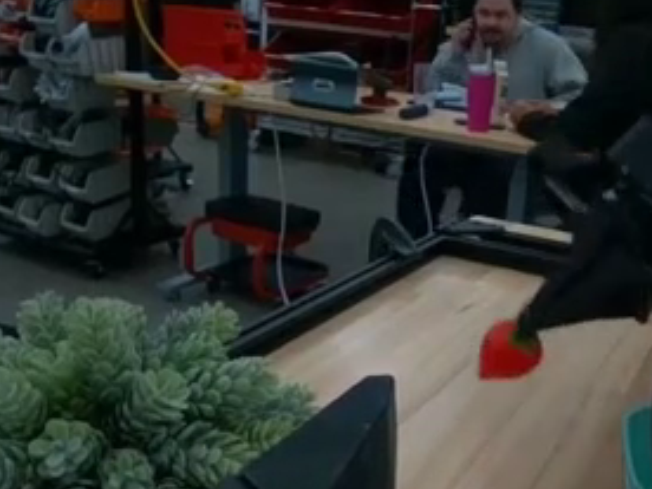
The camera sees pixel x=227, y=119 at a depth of 3.26 metres.
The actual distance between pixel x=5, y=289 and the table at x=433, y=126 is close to 1.69 metres.
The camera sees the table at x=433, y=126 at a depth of 2.40 metres.
